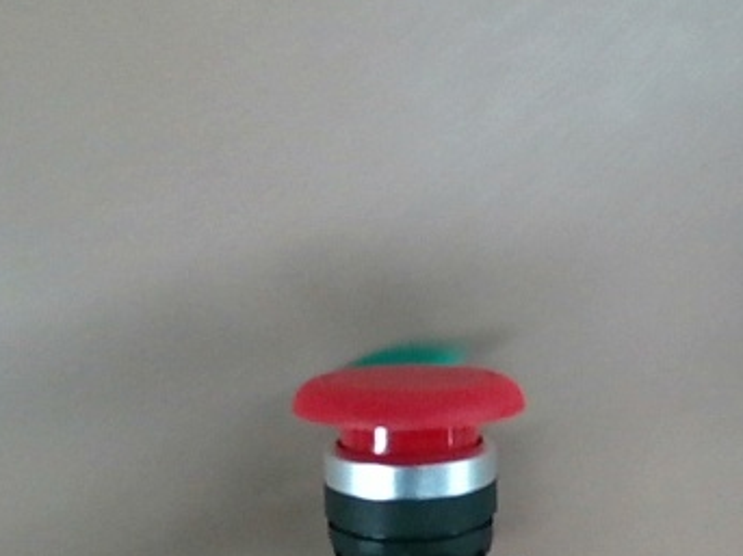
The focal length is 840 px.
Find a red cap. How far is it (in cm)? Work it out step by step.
Location: (406, 396)
Endpoints: (297, 414), (514, 414)
Size in pixels = 514 - 297 = 217 px
True size ≈ 3.8 cm
Depth = focal length * true size / size in pixels = 840 * 3.8 / 217 = 14.7 cm
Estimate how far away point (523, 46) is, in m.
0.278
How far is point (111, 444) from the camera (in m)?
0.303
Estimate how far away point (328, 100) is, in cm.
28.0
